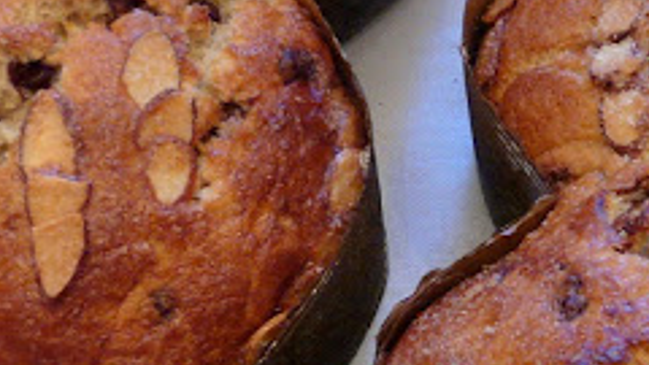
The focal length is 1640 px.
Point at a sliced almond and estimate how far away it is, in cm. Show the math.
Pixel: (55, 228)
Edges: (55, 177), (58, 293)
Apparent size = sqrt((58 - 55)**2 + (293 - 177)**2) = 116 px
Physical size ~ 2.1 cm
Distance from the camera = focal length * physical size / apparent size = 1640 * 2.1 / 116 = 29.7 cm
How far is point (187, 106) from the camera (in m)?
0.31
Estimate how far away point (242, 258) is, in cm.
30.6
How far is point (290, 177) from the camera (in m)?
0.32
